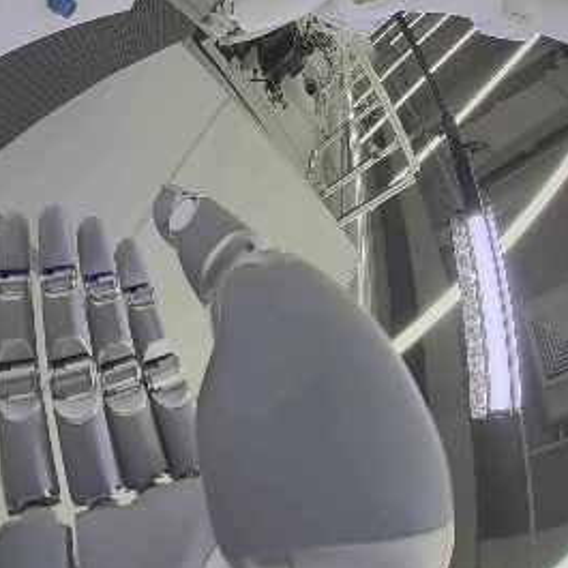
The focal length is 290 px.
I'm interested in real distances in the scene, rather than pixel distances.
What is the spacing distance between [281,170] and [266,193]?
0.123 m

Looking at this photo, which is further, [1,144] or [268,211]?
[268,211]

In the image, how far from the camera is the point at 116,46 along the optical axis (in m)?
0.318

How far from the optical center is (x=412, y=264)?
91.77 inches

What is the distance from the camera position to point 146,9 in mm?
313

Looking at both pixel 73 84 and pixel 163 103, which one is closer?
pixel 73 84

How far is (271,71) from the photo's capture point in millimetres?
1625

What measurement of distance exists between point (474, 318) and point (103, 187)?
105.7 cm

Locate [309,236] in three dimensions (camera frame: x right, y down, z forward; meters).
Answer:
(0.118, -0.169, 1.303)

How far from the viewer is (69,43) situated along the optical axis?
21.2 cm

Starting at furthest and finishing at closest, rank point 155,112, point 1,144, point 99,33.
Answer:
point 155,112 > point 99,33 > point 1,144

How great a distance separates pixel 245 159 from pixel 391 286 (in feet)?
5.473

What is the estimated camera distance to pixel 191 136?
1.104m

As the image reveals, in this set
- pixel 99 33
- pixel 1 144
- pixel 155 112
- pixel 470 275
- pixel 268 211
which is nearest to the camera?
pixel 1 144

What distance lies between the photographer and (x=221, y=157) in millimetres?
1109

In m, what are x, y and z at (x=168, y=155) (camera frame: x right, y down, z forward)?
(-0.435, -0.409, 1.016)

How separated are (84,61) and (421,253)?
248.6 cm

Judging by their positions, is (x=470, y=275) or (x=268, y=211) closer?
(x=470, y=275)

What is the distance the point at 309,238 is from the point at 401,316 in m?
1.302

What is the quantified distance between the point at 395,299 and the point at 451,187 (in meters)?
0.905

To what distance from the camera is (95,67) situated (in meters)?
0.307

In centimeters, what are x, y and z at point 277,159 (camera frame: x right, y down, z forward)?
(-1.8, -43.2, 122.0)

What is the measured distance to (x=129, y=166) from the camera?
0.876 meters
